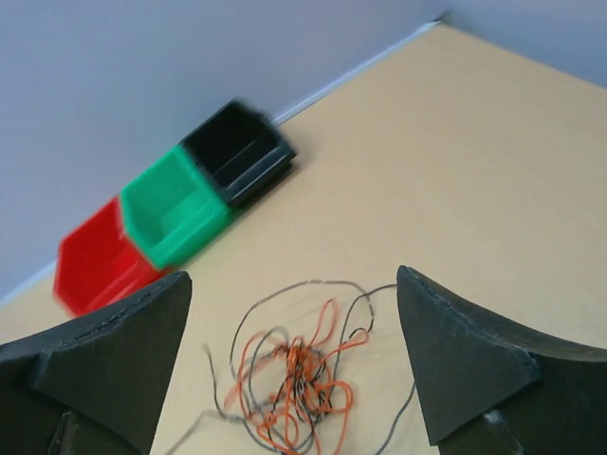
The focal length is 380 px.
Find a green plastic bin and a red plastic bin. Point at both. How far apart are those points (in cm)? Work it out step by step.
Green plastic bin: at (174, 212), depth ≈ 62.1 cm
Red plastic bin: at (101, 267), depth ≈ 60.7 cm
Difference in the image plane ≈ 14.5 cm
Depth difference = 62.1 - 60.7 = 1.4 cm
Total distance = √(difference in the image plane² + depth difference²) = √(14.5² + 1.4²) = 14.6 cm
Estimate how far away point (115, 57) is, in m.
0.558
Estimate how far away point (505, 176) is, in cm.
34.4
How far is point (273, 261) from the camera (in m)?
0.429
